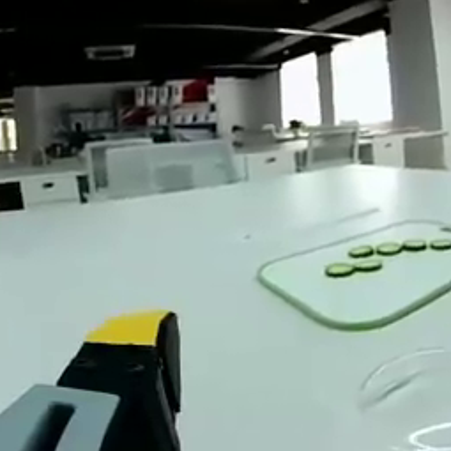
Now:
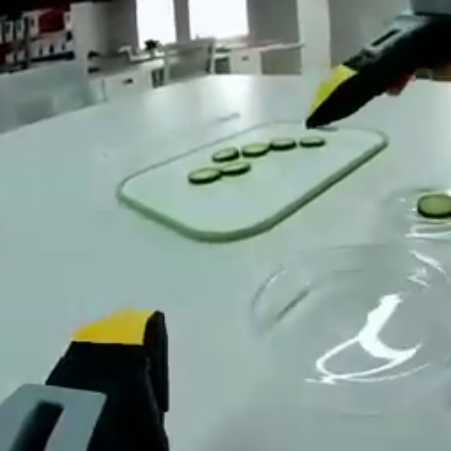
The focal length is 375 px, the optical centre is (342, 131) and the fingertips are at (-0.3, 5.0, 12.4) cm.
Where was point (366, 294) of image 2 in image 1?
out of view
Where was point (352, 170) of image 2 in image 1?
out of view
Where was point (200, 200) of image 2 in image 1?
[334, 292]
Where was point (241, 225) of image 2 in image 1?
[368, 317]
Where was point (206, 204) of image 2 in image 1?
[338, 296]
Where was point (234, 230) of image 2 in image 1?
[361, 322]
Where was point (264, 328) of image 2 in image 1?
[367, 405]
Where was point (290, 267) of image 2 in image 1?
[405, 357]
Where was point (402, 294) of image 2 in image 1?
out of view
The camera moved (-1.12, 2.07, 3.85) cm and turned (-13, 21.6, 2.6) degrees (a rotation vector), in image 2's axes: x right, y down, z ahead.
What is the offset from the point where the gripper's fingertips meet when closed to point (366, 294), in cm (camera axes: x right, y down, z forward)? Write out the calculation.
Match in image 1: out of view, so can't triangulate
Depth ~ 19.5 cm
Right of the camera ~ 1.3 cm
Down from the camera ~ 9.1 cm
Offset = (right, down, depth) - fingertips = (1.3, 9.1, 19.5) - (-0.3, 5.0, 12.4) = (1.6, 4.1, 7.1) cm
Would the fingertips close on that exact spot? no
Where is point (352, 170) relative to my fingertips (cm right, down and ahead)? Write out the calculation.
Match in image 1: out of view, so can't triangulate
Depth ~ 37.4 cm
Right of the camera = (x - centre x) * depth / focal length = (352 - 342) * 37.4 / 375 = 1.0 cm
Down from the camera = (y - centre y) * depth / focal length = (170 - 131) * 37.4 / 375 = 3.9 cm
Offset = (right, down, depth) - fingertips = (1.0, 3.9, 37.4) - (-0.3, 5.0, 12.4) = (1.3, -1.1, 25.0) cm
Would the fingertips close on that exact spot? no
